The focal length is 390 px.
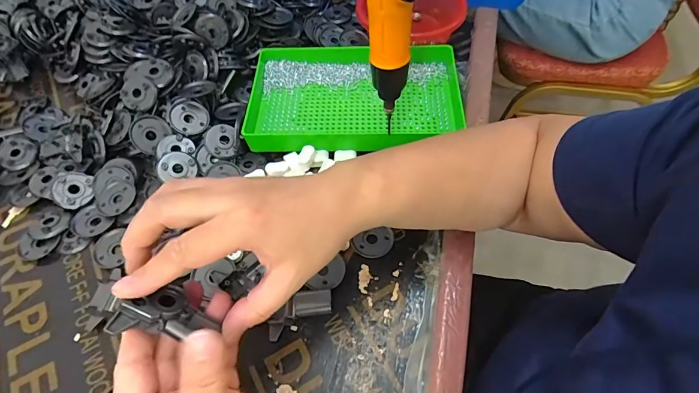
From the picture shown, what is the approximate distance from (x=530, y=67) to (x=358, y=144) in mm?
675

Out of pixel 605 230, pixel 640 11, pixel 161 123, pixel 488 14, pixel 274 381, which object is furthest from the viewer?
pixel 640 11

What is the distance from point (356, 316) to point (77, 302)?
26.7 cm

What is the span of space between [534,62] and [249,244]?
89.3 centimetres

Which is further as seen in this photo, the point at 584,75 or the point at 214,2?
the point at 584,75

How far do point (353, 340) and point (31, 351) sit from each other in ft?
0.951

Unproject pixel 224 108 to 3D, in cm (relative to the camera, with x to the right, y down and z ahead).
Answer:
(-15.6, -11.0, 48.4)

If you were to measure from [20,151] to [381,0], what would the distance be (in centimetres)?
46.0

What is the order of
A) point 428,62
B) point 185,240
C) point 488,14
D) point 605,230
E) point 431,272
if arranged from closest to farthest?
point 185,240 → point 605,230 → point 431,272 → point 428,62 → point 488,14

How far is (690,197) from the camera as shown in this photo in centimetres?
20.4

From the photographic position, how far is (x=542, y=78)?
92.9 cm

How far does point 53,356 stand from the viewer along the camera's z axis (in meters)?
0.345

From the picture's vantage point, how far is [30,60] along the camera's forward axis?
21.14 inches

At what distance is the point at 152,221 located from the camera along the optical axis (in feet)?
0.744

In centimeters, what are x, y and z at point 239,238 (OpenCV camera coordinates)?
(-6.5, 2.4, 22.8)

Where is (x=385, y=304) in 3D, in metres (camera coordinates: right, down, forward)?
(0.034, 0.100, 0.362)

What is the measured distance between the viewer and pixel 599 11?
0.805 metres

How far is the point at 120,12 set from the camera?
512mm

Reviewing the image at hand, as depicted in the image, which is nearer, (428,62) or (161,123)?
(161,123)

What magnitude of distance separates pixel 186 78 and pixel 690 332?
1.686 ft

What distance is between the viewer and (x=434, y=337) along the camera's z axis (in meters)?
0.338

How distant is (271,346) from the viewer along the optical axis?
1.126 feet

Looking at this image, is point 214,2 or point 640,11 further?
point 640,11
